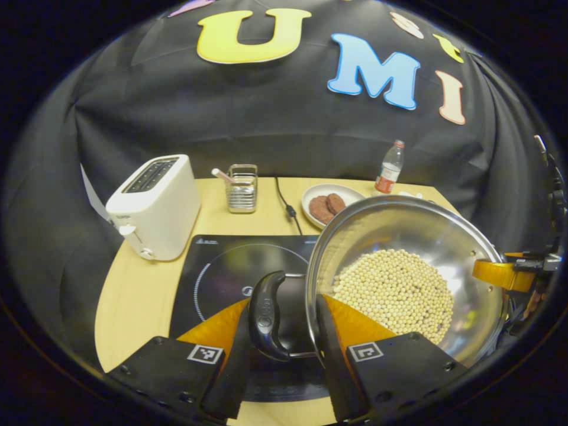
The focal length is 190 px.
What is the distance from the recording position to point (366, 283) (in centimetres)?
20.1

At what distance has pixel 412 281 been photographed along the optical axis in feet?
0.646

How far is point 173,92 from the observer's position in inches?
14.83

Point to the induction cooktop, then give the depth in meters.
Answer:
(223, 272), 0.297 meters

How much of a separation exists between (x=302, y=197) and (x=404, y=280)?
374 millimetres

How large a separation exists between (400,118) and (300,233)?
0.588 meters

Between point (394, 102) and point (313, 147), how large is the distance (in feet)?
1.209

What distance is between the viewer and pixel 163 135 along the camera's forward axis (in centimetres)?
47.0

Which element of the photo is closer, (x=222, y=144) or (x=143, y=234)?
(x=143, y=234)

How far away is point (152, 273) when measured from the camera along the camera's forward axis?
32.9 cm

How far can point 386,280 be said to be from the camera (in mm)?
203

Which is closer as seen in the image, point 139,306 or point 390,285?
point 390,285

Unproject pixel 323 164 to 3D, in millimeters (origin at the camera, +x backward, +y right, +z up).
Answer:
(-655, 143, 199)

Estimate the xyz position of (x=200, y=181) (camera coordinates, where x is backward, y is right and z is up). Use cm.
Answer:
(-61.9, -29.8, 12.9)

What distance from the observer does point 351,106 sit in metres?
0.501

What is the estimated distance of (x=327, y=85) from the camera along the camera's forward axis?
0.447 m

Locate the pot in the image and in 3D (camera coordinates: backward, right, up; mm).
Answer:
(407, 236), at (-237, 184, -40)

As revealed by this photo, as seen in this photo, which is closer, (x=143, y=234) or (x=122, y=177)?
(x=143, y=234)

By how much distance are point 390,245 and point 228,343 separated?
0.249 m
